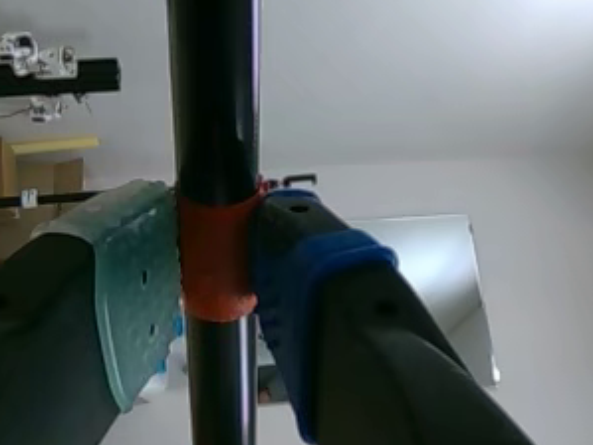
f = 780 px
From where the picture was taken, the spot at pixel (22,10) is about 1.890 m away.
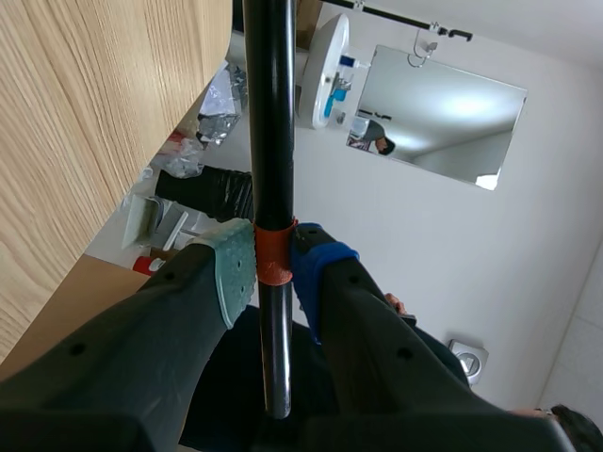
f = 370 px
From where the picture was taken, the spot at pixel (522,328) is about 2.205 m away.
